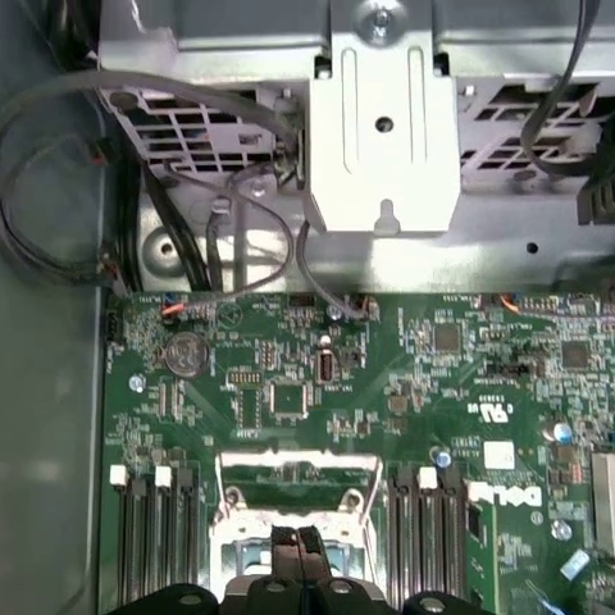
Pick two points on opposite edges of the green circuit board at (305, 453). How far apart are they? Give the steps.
Actual span ≈ 22.4 cm
Opposite edges: (103, 453), (590, 455)
Apparent span = √((590 − 103)² + (455 − 453)²) = 487 px
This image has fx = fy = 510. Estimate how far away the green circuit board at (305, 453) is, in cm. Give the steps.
Depth = focal length × actual span ÷ apparent span = 510 × 22.4 ÷ 487 = 23.5 cm
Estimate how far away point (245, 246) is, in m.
0.26
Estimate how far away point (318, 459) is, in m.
0.23
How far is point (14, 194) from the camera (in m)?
0.16
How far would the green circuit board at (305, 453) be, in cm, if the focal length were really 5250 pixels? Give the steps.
Depth = focal length × actual span ÷ apparent span = 5250 × 22.4 ÷ 487 = 241.5 cm
